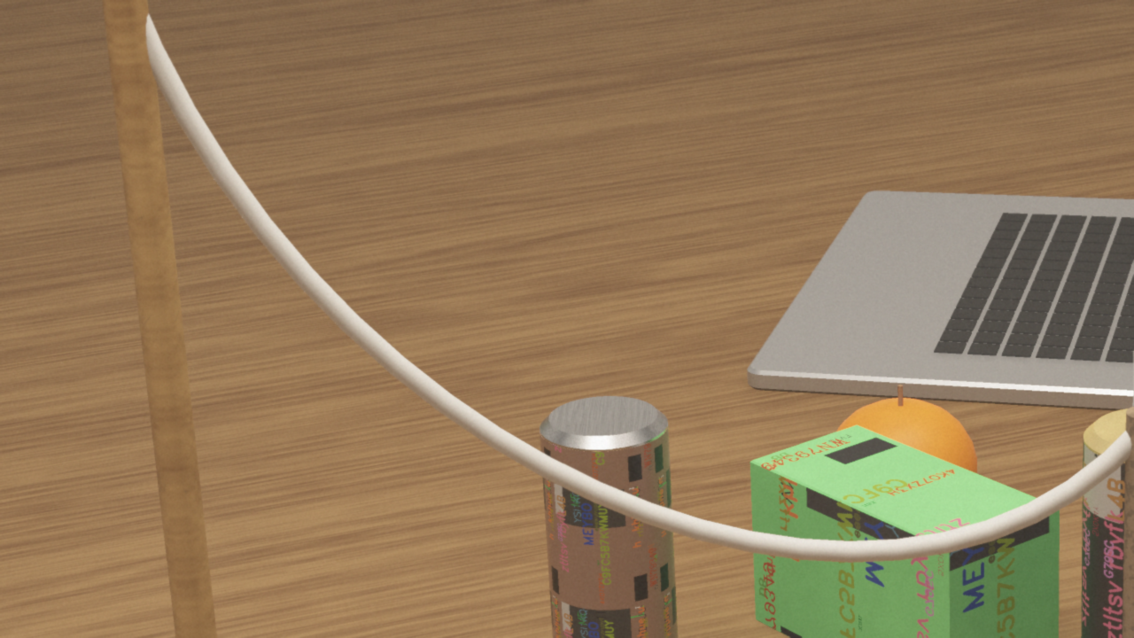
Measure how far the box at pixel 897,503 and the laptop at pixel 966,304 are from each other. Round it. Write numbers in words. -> Forty-five centimetres
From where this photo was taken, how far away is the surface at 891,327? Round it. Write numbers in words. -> One hundred fifty-three centimetres
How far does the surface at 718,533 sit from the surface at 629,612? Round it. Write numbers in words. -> Eighteen centimetres
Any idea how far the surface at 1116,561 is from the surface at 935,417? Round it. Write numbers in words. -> Twenty-two centimetres
